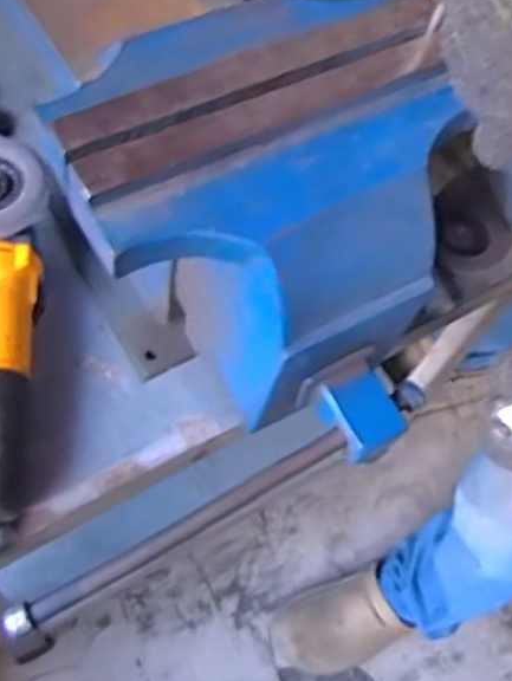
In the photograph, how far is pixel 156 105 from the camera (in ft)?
1.325

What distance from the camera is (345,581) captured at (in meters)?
1.037

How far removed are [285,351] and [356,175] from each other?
0.352ft

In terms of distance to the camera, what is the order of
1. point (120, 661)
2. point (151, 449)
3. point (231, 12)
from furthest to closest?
1. point (120, 661)
2. point (151, 449)
3. point (231, 12)

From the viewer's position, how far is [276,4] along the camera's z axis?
18.38 inches

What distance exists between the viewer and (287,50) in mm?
436

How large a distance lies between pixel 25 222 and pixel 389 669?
0.806 metres

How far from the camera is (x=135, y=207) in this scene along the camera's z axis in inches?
15.40

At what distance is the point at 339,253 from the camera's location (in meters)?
0.431

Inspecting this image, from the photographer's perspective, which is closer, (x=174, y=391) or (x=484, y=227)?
(x=174, y=391)

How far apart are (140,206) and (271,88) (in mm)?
106

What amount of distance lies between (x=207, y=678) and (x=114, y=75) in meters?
0.835

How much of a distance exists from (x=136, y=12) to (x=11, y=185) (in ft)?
0.519

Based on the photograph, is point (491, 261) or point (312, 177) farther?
point (491, 261)

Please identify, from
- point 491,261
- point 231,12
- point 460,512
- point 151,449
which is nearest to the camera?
point 231,12

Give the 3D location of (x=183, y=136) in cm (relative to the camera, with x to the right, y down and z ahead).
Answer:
(-3.8, -10.8, 39.7)

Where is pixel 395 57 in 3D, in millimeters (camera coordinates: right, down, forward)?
(83, -168, 448)

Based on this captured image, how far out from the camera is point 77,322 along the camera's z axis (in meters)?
0.629

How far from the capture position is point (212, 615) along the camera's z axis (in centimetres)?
104.3

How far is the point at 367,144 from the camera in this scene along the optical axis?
43.3cm

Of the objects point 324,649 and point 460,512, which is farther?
point 324,649

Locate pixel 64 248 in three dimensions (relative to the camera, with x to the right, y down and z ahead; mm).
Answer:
(-162, -78, 631)

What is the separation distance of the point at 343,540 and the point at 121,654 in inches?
13.70
